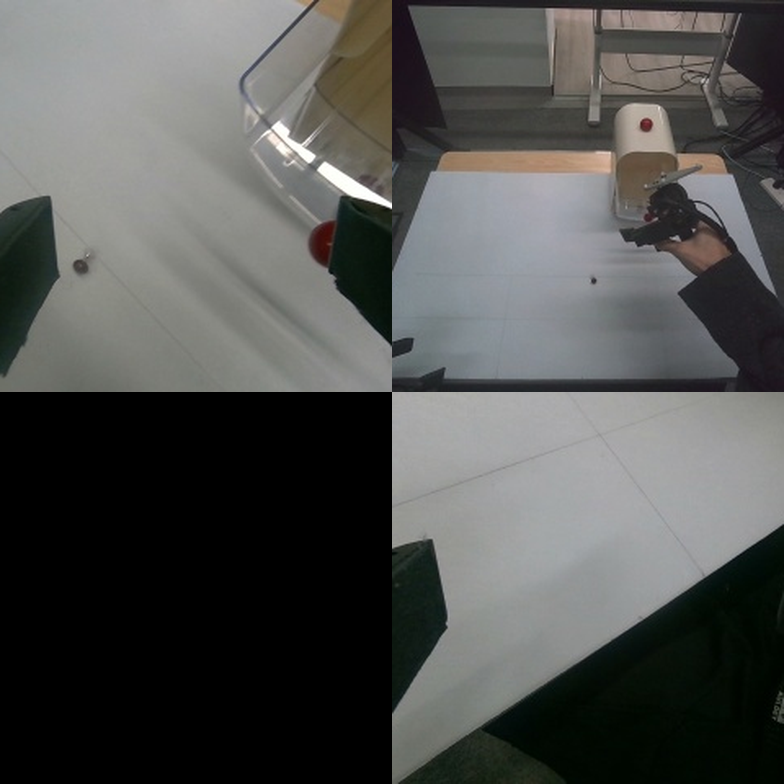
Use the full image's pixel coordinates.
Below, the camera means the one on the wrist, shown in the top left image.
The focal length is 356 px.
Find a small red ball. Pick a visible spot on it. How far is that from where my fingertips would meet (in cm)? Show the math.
Where the fingertips would meet: at (189, 216), depth ≈ 11.2 cm
Small red ball: at (324, 241), depth ≈ 11.3 cm
Ahead = object depth − fingertip depth = 11.3 − 11.2 = 0.1 cm
Right of the fingertips ≈ 4.3 cm
Down from the fingertips ≈ 0.8 cm
Distance = √(ahead² + right² + down²) = √(0.1² + 4.3² + 0.8²) = 4.4 cm
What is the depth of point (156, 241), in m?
0.259
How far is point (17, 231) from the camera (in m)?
0.078
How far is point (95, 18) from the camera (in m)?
0.353
